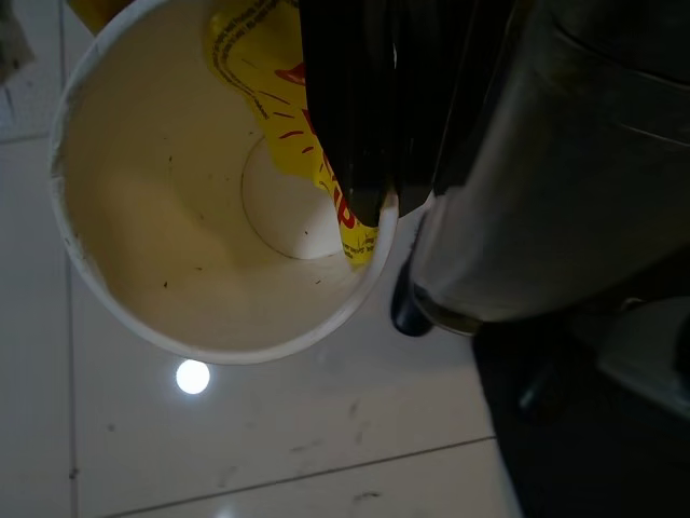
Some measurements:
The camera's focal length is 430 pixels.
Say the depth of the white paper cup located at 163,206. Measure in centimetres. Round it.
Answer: 13 centimetres
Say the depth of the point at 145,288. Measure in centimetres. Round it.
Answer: 11 centimetres
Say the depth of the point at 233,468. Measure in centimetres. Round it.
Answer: 57 centimetres
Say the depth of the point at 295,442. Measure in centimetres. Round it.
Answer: 58 centimetres
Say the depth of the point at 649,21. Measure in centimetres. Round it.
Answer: 7 centimetres
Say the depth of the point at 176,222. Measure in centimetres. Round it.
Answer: 14 centimetres
